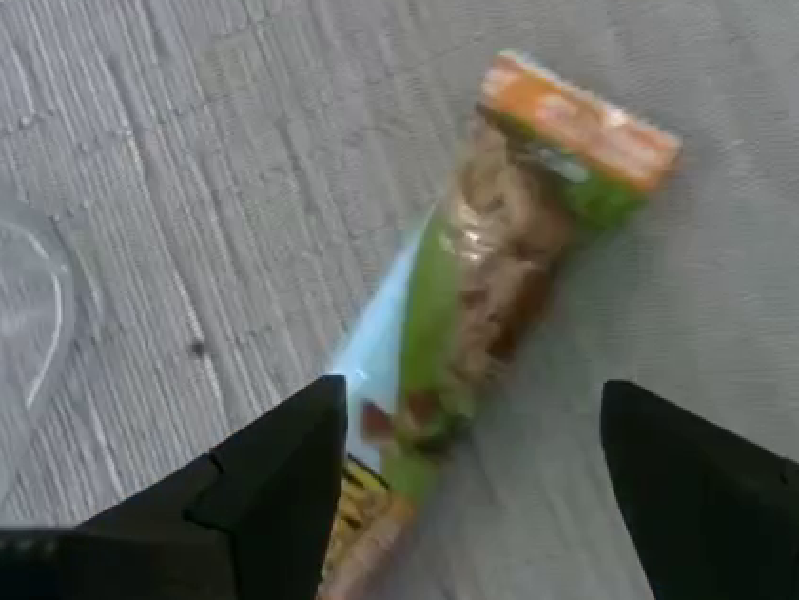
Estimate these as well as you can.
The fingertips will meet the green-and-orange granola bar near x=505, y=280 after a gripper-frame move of 0.005 m right, 0.019 m up and 0.018 m forward.
